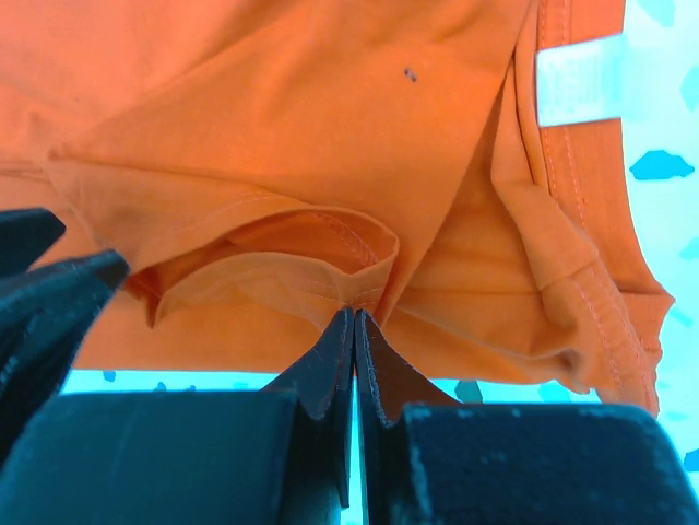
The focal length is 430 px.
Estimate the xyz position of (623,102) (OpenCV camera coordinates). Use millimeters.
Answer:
(90, -57, 145)

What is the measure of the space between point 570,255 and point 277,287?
112 mm

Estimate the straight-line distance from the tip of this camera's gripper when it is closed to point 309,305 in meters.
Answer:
0.035

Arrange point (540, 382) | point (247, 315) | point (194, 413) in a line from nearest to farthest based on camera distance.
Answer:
point (194, 413) < point (540, 382) < point (247, 315)

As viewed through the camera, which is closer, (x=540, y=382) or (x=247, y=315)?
(x=540, y=382)

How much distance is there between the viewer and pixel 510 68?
0.154m

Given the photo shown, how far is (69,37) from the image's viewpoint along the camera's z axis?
0.182 m

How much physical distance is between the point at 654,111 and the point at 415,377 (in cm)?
14.1

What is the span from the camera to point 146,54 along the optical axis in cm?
17.3

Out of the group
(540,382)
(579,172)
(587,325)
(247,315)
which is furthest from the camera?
(247,315)

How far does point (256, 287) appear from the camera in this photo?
18.7 centimetres

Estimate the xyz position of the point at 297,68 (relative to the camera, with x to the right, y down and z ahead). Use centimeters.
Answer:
(-2.4, -7.9, 16.9)

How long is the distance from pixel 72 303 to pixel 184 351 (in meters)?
0.080

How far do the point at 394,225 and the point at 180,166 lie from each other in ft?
0.314

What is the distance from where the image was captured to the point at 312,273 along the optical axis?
167 millimetres

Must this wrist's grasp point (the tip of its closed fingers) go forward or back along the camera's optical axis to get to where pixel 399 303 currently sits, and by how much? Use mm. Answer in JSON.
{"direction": "forward", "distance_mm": 28}

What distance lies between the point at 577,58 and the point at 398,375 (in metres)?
0.129

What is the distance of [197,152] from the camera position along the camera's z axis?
0.182m

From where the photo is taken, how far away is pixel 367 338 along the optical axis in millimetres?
114

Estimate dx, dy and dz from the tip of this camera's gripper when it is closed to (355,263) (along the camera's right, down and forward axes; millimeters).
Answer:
(0, -20, 22)

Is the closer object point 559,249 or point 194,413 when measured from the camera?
point 194,413

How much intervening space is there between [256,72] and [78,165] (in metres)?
0.087

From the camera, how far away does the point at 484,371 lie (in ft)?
0.614

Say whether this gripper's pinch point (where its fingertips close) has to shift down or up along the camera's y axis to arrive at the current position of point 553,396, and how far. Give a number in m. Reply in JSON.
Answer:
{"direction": "down", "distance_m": 0.038}

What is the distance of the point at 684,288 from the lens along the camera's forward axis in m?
0.166

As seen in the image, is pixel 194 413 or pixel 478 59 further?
pixel 478 59

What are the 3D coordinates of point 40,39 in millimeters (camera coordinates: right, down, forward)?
(-139, -100, 186)
